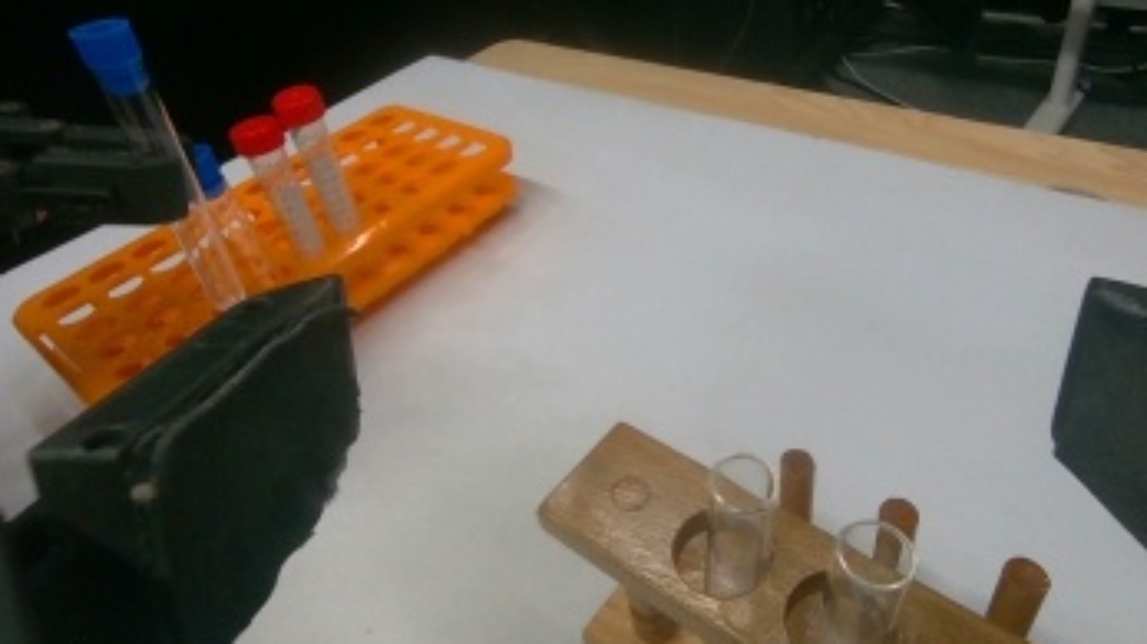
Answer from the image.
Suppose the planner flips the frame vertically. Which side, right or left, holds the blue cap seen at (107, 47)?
left
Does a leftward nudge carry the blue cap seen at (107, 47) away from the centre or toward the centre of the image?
away from the centre
